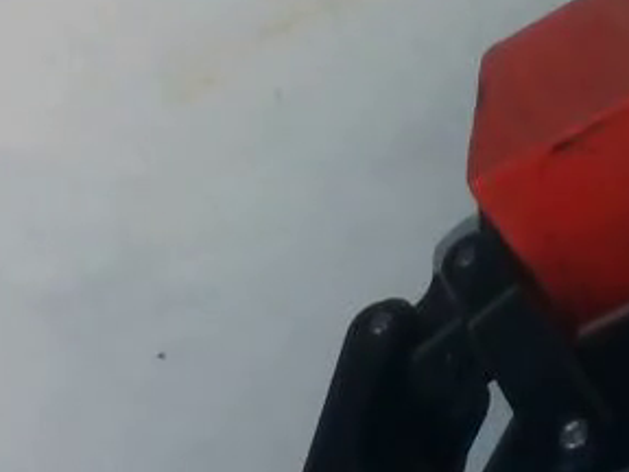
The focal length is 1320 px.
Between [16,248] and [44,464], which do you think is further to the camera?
[44,464]

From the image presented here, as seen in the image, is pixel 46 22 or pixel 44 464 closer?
pixel 46 22

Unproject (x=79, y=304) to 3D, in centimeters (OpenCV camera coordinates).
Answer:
(-8.6, 2.6, 50.8)

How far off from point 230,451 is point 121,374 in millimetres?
51

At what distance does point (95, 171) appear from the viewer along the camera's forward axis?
1.558ft

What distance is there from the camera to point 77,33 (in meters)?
0.45

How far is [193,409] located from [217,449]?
2.0 centimetres

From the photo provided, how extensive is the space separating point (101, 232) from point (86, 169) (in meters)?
0.03

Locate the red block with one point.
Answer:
[623, 125]

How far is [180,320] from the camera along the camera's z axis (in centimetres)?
49.8

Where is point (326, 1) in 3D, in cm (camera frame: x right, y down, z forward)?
(0.4, -7.3, 41.5)

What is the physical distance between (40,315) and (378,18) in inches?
7.36

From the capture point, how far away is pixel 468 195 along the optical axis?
1.427 feet

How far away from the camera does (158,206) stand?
475mm

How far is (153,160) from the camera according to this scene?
465mm

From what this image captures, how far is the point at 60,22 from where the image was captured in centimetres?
44.8

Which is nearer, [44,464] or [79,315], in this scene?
[79,315]

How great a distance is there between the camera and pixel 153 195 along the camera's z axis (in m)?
0.47
